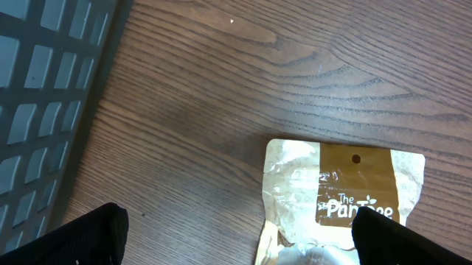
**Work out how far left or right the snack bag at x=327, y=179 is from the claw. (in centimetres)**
Approximately 7 centimetres right.

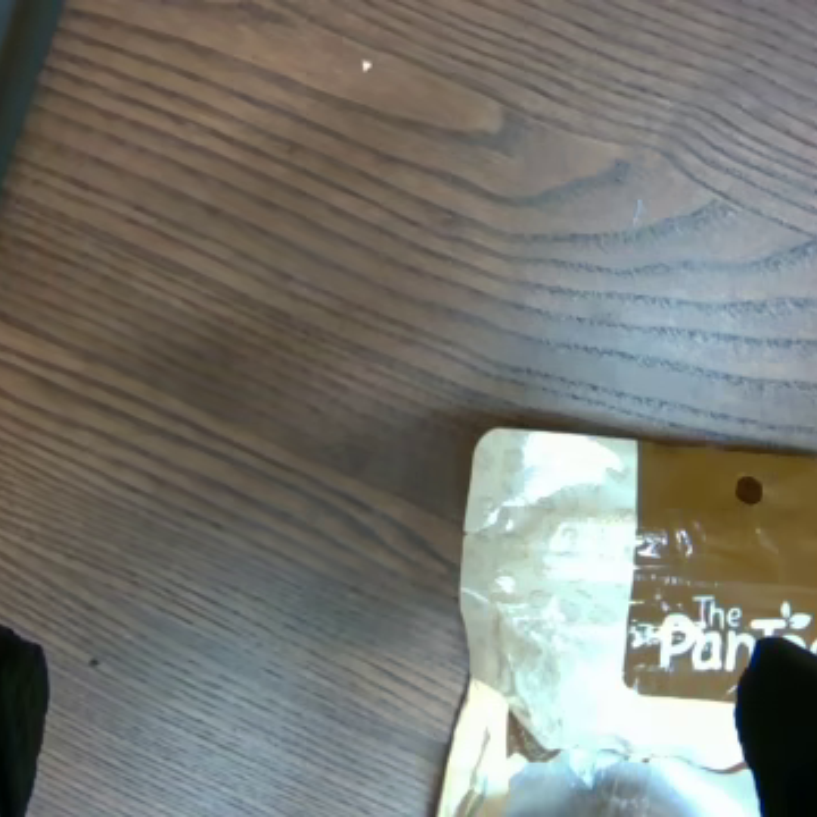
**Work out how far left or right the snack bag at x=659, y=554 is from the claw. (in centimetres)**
Approximately 7 centimetres right.

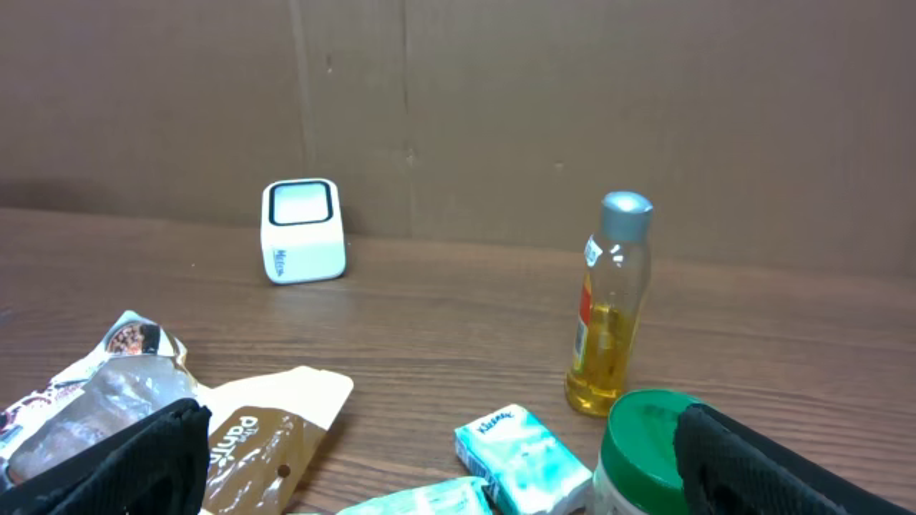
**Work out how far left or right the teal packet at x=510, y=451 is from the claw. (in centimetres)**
Approximately 3 centimetres right.

